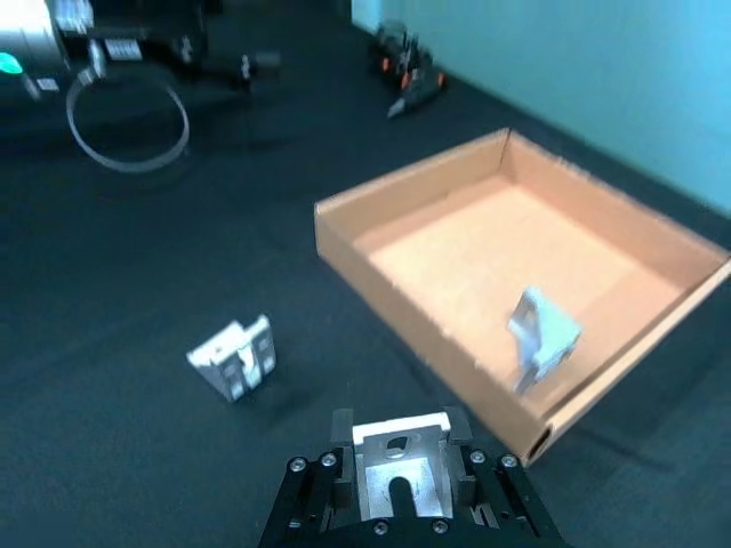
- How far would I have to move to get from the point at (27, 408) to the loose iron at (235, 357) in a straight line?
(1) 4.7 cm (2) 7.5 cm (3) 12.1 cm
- 3
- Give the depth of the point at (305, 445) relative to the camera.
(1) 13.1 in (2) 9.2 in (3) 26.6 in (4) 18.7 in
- 2
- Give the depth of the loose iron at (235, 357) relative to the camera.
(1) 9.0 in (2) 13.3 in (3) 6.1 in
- 1
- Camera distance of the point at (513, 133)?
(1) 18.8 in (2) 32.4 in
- 1
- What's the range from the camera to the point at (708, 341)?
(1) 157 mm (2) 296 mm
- 2
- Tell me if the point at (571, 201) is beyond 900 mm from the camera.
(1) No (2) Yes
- 1
